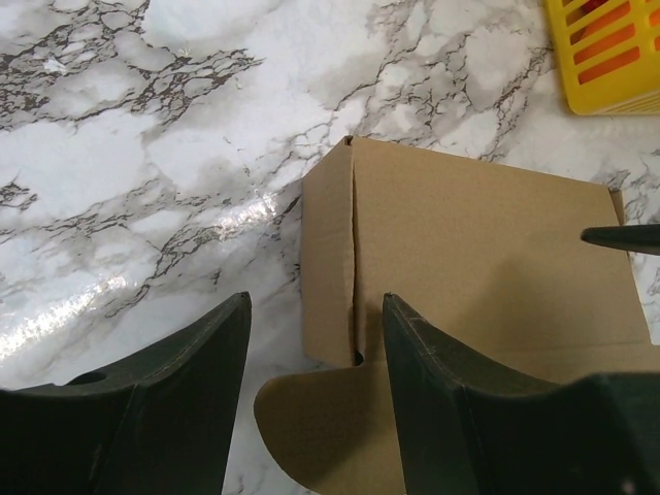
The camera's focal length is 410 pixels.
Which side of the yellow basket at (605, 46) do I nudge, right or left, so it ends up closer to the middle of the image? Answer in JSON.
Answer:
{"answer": "right"}
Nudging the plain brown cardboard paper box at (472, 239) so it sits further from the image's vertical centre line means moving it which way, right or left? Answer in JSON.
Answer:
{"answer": "right"}
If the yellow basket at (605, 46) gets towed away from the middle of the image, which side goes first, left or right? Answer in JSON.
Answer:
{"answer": "right"}
